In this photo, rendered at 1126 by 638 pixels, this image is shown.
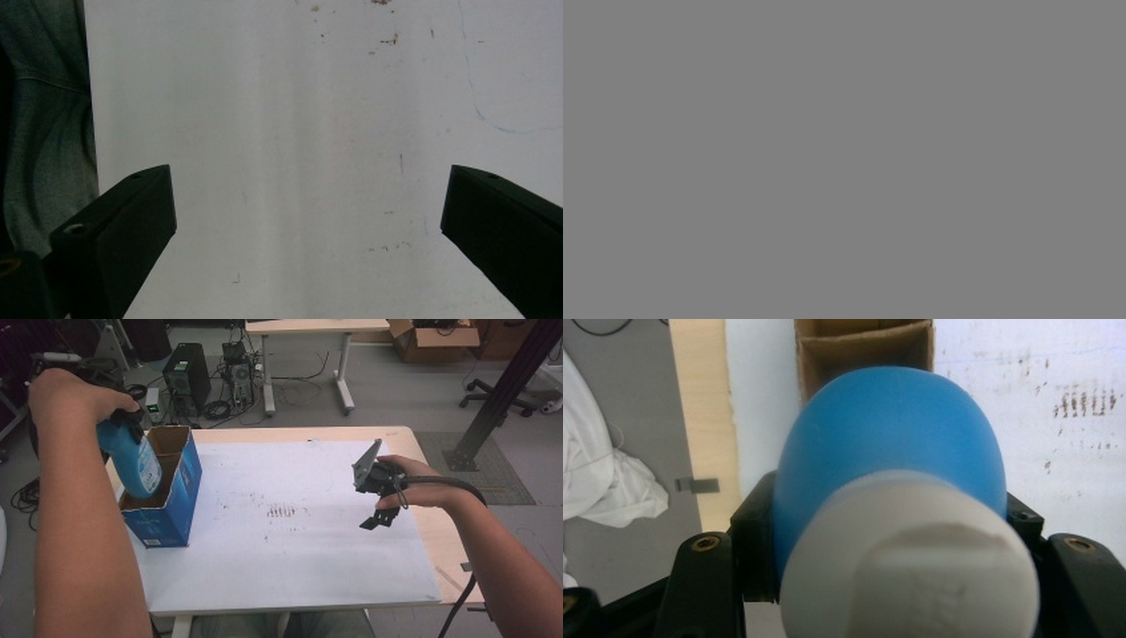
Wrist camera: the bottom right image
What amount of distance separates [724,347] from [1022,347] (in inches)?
15.13

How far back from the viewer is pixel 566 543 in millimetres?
1197

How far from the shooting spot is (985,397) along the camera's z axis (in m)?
0.36

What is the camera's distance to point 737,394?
0.39 m

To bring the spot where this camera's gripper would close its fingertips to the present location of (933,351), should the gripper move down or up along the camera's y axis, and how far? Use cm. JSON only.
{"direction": "up", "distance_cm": 9.9}

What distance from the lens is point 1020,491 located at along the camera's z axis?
15.10 inches

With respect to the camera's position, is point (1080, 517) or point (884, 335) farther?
point (1080, 517)

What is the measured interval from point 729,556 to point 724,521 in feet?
1.31

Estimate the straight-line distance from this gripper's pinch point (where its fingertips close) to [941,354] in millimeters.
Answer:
315

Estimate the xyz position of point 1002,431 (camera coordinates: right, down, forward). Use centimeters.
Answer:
(20.5, -6.2, 37.1)

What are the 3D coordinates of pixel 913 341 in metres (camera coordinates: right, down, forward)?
(0.053, -0.107, 0.224)

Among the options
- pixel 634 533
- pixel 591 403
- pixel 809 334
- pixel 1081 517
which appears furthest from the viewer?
pixel 634 533

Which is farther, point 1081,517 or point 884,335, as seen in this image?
point 1081,517

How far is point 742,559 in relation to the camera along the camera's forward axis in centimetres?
9.1

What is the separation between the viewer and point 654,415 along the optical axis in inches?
42.51

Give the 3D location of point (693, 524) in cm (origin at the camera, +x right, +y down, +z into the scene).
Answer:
(-60.3, 18.1, 114.6)

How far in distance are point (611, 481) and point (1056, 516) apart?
1.36 meters

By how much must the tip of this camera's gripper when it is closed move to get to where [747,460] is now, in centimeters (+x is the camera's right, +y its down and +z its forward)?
(-14.8, -3.3, 29.3)

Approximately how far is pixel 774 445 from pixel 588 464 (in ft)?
3.55

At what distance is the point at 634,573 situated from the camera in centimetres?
121.4

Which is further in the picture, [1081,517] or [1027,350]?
[1081,517]

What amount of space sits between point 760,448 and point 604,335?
1.09 m

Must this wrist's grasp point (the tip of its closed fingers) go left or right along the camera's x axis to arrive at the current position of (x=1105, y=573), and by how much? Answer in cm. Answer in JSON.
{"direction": "right", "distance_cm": 5.6}

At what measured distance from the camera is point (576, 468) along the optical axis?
1.07 metres

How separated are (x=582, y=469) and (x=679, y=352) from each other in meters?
1.01

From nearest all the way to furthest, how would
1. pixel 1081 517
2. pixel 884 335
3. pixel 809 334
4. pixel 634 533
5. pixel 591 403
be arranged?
pixel 884 335, pixel 809 334, pixel 1081 517, pixel 591 403, pixel 634 533

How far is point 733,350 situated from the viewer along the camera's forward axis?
1.247 ft
